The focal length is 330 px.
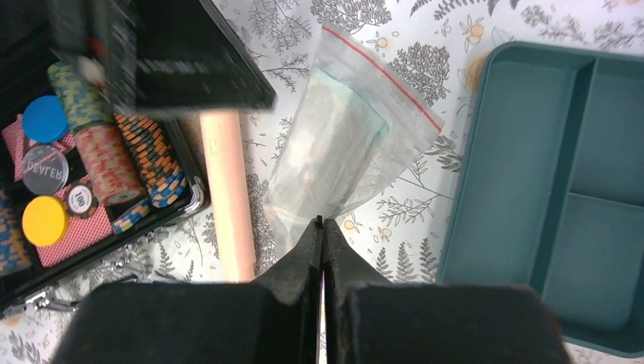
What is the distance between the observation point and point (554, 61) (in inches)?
10.32

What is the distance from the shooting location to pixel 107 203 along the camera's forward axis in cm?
30.3

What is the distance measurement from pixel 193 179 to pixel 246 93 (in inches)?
5.45

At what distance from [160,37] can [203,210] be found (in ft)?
0.675

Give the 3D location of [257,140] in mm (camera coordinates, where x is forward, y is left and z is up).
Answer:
(315, 65, 43)

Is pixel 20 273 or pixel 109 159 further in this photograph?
pixel 20 273

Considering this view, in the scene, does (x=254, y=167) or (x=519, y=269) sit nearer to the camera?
(x=519, y=269)

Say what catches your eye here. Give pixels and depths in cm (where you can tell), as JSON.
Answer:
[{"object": "clear bag", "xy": [345, 145]}, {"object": "teal tray", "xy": [525, 190], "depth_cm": 27.1}]

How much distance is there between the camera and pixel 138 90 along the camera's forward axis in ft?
0.486

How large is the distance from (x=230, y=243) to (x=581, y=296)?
0.292 meters

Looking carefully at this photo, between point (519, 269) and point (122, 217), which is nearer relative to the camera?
point (519, 269)

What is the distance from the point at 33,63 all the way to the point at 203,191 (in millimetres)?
226

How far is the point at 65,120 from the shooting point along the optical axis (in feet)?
1.080

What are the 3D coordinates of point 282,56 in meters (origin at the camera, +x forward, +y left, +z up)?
(0.314, 0.041, 0.124)

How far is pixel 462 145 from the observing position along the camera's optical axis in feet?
0.927

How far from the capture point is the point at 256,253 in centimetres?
31.2

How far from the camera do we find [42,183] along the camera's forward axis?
33.0 cm

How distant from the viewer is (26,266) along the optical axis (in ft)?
1.064
